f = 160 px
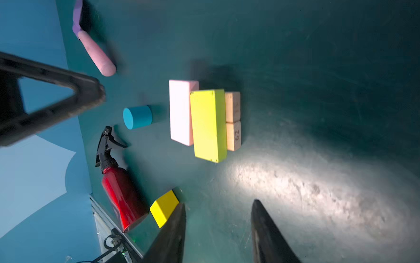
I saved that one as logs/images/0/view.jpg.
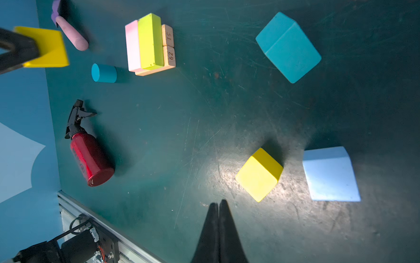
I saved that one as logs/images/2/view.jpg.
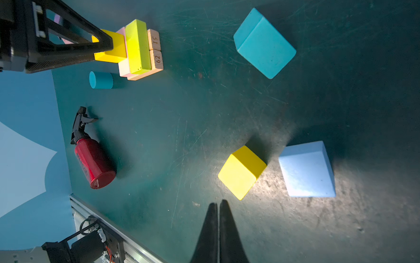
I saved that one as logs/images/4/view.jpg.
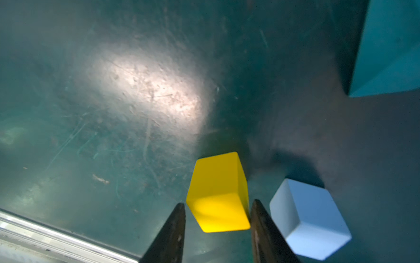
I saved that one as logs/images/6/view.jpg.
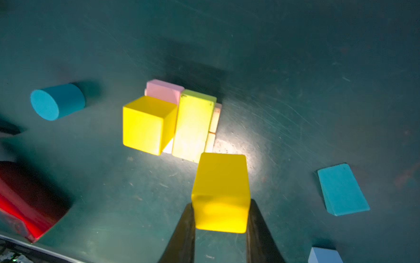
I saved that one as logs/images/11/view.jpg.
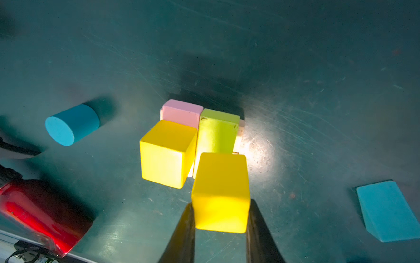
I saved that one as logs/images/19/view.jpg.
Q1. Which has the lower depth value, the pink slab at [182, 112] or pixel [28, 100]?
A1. pink slab at [182, 112]

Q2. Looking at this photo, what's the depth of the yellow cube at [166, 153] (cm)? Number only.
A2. 10.2

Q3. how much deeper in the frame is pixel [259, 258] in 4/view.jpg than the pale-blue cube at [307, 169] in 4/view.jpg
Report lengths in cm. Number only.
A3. 7.4

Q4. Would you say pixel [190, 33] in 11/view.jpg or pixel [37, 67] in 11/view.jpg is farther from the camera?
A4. pixel [37, 67] in 11/view.jpg

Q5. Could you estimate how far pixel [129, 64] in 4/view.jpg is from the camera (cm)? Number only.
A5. 22.0

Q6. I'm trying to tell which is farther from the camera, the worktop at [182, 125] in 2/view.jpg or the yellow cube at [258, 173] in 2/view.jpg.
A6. worktop

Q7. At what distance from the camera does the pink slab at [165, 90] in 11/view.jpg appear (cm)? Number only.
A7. 13.4

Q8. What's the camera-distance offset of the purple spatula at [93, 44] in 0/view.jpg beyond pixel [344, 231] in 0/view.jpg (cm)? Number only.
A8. 16.8

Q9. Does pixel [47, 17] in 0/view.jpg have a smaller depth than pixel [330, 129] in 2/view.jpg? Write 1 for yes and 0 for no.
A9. 0

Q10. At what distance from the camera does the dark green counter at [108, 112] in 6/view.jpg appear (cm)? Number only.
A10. 10.4

